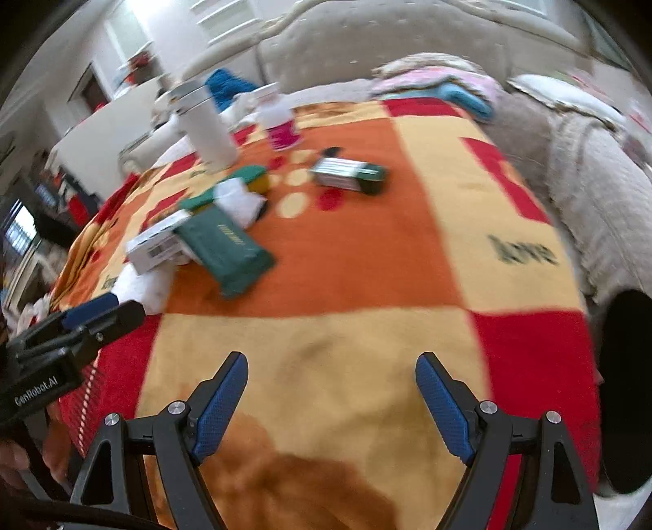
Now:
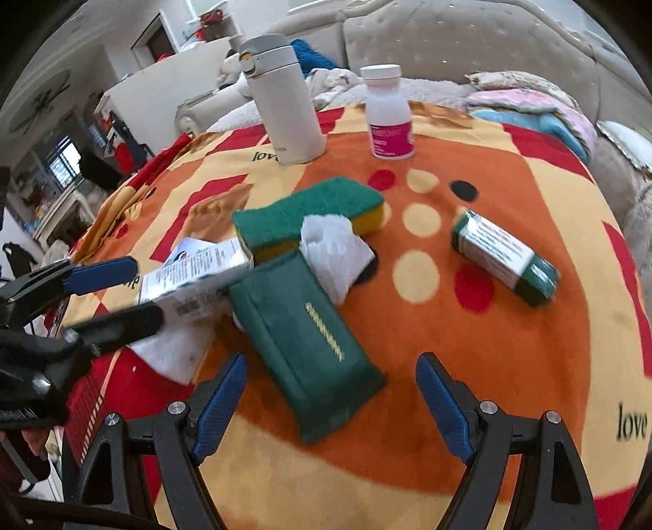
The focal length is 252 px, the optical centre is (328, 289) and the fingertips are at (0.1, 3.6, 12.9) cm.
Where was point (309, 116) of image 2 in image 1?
[226, 136]
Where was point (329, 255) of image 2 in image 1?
[230, 199]
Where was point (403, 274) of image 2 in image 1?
[284, 206]
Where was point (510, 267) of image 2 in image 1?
[346, 175]
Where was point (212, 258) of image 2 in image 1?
[168, 221]
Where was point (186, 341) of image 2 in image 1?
[155, 282]
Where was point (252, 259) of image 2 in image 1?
[190, 214]
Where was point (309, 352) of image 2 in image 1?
[221, 242]
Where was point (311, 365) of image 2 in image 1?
[222, 247]
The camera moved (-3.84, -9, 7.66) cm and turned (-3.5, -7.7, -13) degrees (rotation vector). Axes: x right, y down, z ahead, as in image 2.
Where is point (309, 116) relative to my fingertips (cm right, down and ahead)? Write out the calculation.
Match in image 1: (226, 136)
Lens distortion: too large to triangulate
Depth by eye: about 24.0 cm
Right of the camera: about -2.1 cm
Down from the camera: about -19.9 cm
Offset = (right, down, depth) - fingertips = (-2.1, -19.9, 24.0) - (0.1, 3.6, 12.9) = (-2.2, -23.5, 11.1) cm
Between the fingers? no
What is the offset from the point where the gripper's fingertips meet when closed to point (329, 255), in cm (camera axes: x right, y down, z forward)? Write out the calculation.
Match in image 1: (230, 199)
Lens distortion: too large to triangulate
Depth by eye: about 12.9 cm
Right of the camera = (x - centre x) * depth / focal length = (329 - 328) * 12.9 / 252 = 0.1 cm
Down from the camera = (y - centre y) * depth / focal length = (255 - 289) * 12.9 / 252 = -1.7 cm
Offset = (right, down, depth) - fingertips = (0.1, -1.7, 12.9) - (0.1, 3.6, 12.9) = (0.0, -5.3, 0.0) cm
Between the fingers? no
